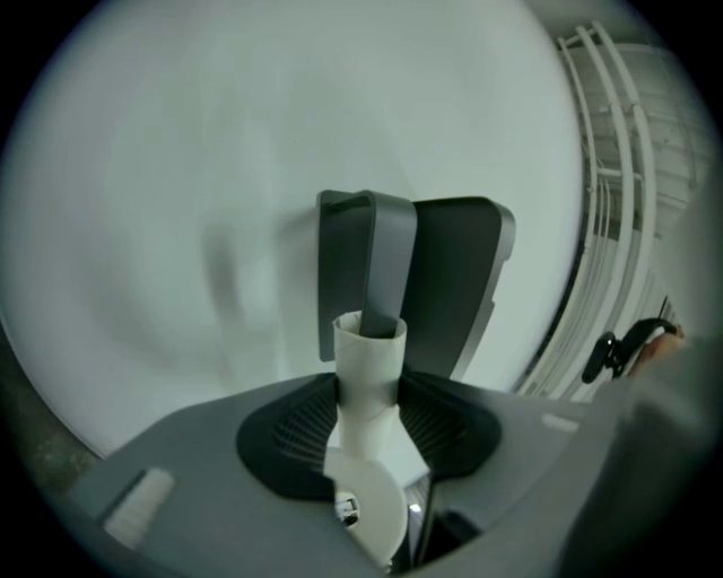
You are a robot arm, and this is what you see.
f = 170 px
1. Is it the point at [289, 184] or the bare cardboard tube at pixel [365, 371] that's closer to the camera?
the bare cardboard tube at pixel [365, 371]
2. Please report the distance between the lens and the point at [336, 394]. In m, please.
0.090 m
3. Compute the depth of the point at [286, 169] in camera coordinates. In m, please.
0.099 m
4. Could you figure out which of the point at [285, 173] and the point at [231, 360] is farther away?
the point at [231, 360]
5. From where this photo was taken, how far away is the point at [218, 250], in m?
0.097 m
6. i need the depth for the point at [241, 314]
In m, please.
0.115 m
